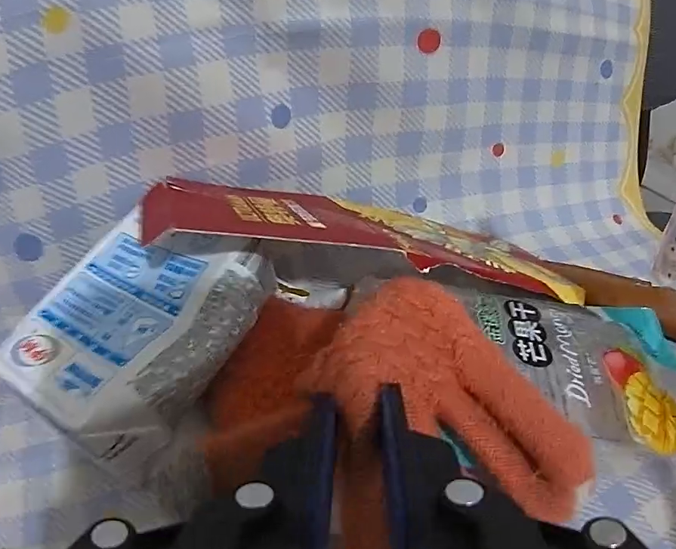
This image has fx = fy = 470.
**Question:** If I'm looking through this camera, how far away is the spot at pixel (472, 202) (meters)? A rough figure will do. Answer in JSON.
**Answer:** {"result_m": 0.28}

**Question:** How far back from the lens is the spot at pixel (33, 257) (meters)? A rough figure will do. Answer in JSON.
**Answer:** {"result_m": 0.18}

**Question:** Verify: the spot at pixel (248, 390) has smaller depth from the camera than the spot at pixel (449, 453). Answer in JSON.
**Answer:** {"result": false}

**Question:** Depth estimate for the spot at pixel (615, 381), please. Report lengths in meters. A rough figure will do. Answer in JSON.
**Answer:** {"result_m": 0.16}

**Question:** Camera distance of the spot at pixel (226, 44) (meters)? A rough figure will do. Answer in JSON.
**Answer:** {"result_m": 0.18}

